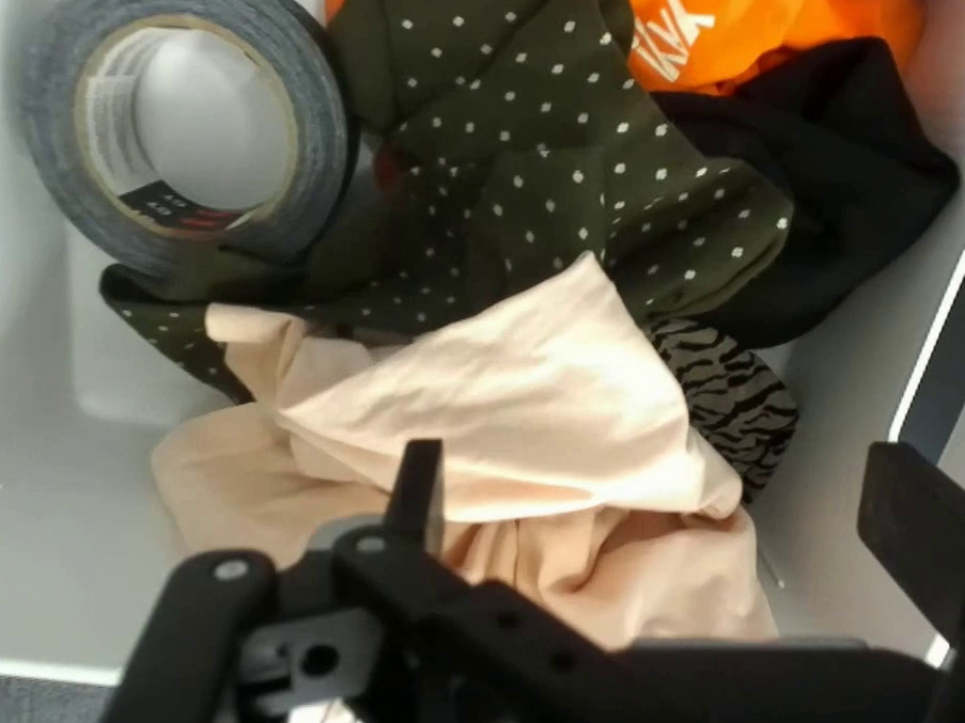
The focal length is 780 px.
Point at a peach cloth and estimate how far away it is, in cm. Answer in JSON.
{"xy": [515, 398], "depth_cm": 28.0}
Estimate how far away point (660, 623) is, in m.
0.316
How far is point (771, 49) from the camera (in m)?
0.297
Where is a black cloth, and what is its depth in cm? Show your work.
Pixel: (856, 173)
Endpoints: (776, 66), (846, 297)
Apparent size = √((846 - 776)² + (297 - 66)²) = 241 px
Actual size ≈ 9.7 cm
Depth = focal length · actual size / apparent size = 780 · 9.7 / 241 = 31.4 cm
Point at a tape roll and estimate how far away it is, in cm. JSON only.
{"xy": [56, 110], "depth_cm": 29.3}
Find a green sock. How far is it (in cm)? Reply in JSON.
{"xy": [559, 173], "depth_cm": 27.7}
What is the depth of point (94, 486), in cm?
37.3
